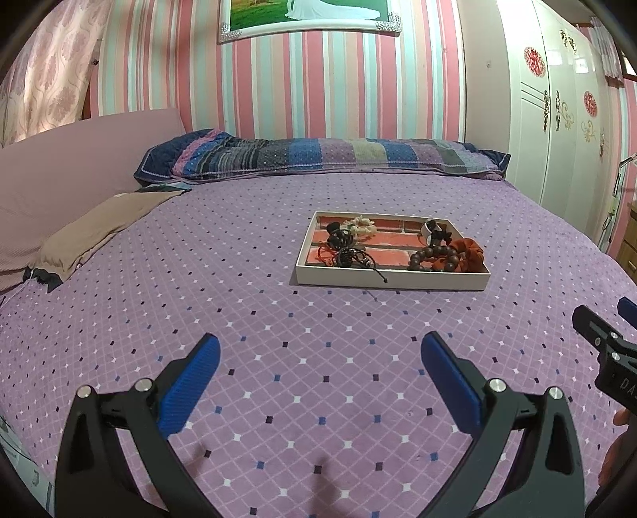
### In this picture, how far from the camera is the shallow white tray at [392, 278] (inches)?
Roughly 14.3 inches.

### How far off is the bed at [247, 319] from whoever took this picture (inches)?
Roughly 12.6 inches.

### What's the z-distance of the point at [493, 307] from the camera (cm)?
Roughly 31.4 centimeters.

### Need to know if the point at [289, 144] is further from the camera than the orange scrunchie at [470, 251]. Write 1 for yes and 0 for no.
1

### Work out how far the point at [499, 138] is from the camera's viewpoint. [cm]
Roughly 109.8 centimeters.

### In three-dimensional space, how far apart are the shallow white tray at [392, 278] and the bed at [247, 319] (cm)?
Roughly 22.1 centimeters.

